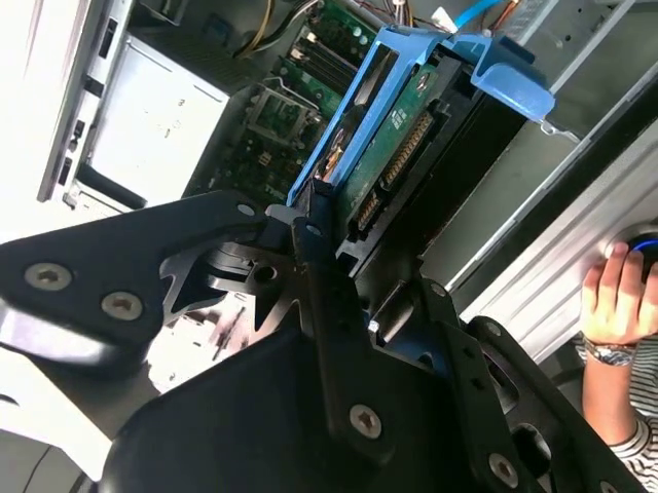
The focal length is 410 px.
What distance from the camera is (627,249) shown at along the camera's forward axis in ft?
1.592

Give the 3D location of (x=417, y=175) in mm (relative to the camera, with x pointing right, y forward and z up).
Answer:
(27, 119, 20)

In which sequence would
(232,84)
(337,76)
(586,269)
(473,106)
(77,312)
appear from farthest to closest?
(586,269) > (337,76) > (232,84) > (473,106) > (77,312)

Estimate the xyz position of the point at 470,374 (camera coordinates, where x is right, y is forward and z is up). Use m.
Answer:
(0.030, 0.085, -0.027)

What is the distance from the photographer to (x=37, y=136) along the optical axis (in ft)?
1.002

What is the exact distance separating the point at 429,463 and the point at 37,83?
0.346 metres

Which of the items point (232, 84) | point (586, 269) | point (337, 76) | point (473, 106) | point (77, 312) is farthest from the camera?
point (586, 269)

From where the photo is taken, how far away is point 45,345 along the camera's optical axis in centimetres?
6.2

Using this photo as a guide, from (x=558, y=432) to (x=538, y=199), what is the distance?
260 millimetres

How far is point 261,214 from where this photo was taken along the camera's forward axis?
112 millimetres

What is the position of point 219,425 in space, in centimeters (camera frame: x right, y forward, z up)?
(-1.6, 6.0, -2.7)

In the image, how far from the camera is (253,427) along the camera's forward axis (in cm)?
6.2

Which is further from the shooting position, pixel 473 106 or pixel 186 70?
pixel 186 70

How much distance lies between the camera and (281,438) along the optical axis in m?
0.063

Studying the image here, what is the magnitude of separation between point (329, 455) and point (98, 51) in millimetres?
315

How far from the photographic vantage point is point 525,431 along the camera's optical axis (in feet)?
0.310

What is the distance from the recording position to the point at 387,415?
0.067 meters

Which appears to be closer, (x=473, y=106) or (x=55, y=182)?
(x=473, y=106)

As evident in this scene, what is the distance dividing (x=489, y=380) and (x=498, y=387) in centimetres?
2.3

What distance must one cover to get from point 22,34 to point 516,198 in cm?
40.3

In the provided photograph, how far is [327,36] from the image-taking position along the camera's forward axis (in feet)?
1.316

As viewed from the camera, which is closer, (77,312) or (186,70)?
(77,312)

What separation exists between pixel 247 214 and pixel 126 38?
0.819 ft
